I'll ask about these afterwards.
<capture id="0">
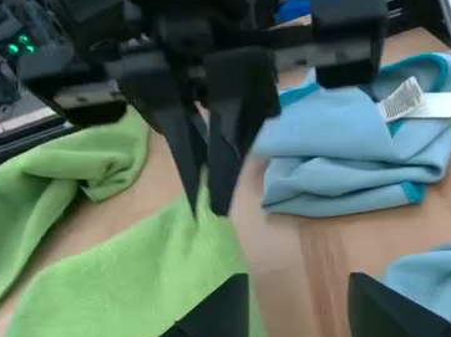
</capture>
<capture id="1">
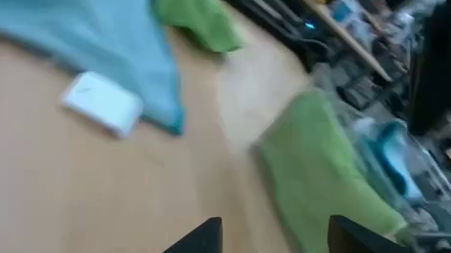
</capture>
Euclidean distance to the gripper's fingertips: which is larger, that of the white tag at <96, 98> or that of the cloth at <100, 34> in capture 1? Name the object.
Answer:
The cloth
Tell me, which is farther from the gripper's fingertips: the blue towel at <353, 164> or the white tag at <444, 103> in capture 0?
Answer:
The white tag
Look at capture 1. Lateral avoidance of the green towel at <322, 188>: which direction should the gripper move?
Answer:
Left
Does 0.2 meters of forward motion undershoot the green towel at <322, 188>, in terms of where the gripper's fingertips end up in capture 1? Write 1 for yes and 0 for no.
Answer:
0
